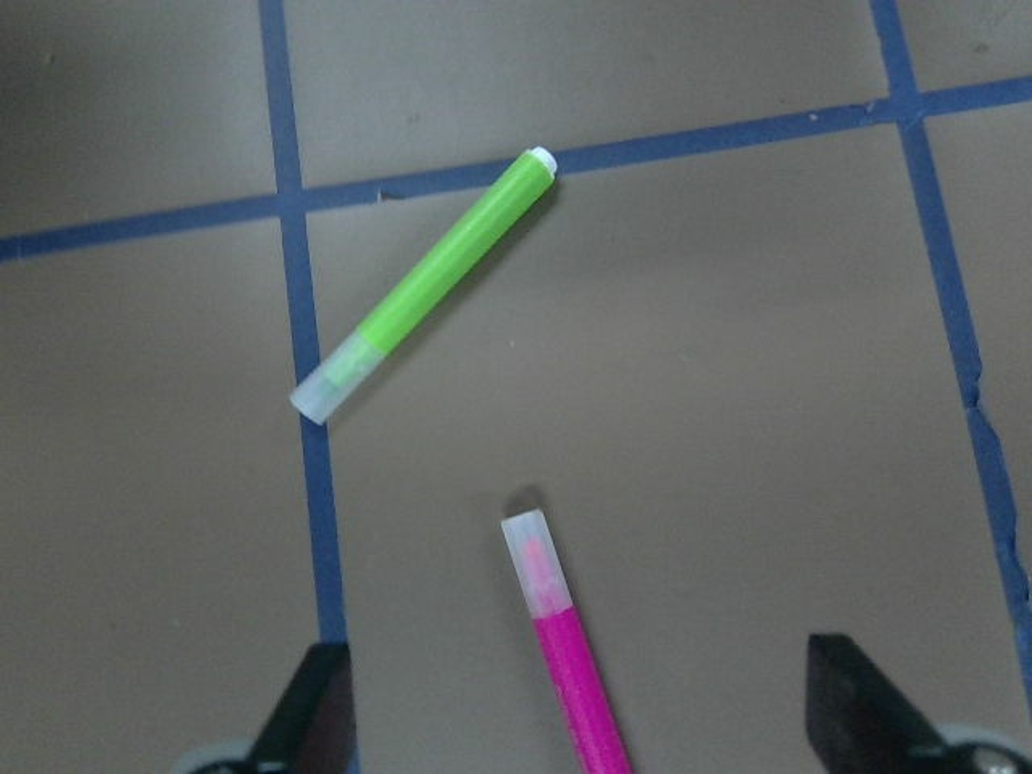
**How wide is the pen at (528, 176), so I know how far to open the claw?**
1.5 centimetres

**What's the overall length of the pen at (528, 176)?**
13.2 centimetres

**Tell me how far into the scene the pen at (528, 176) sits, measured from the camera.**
27.6 centimetres

